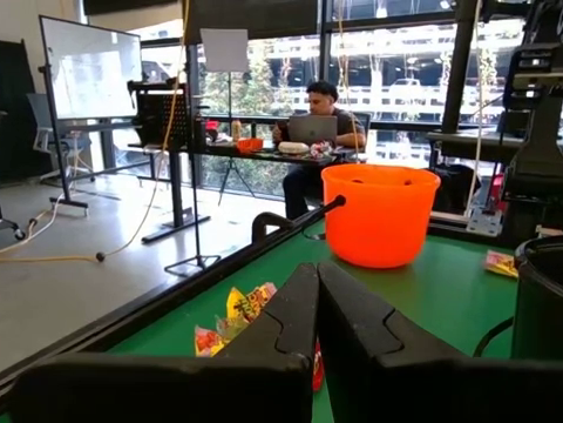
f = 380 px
Give me the range from the camera to the surface at (168, 123).
[A] 2.28 metres
[B] 1.11 metres
[C] 0.54 metres
[D] 4.67 metres
[A]
the surface at (251, 141) vs the surface at (106, 228), which is further away
[A] the surface at (251, 141)
[B] the surface at (106, 228)
[B]
What distance is the surface at (120, 148) from the camera at?
[A] 4.39 metres
[B] 17.05 metres
[C] 6.90 metres
[D] 10.85 metres
[A]
the depth at the surface at (379, 22)?
[A] 1.72 metres
[B] 3.11 metres
[B]
Camera-to-surface at (9, 301) range?
[A] 1.19 metres
[B] 1.98 metres
[B]
is the surface at (368, 281) closer than 1 metre to the camera
[A] No
[B] Yes
[B]
Kindly provide the distance between the surface at (120, 148) and the surface at (168, 123).
[A] 1.62 metres
[B] 2.44 metres
[B]
Roughly how far is the surface at (251, 141) from the surface at (9, 301) in the actual scene?
[A] 1.61 metres
[B] 1.14 metres
[A]
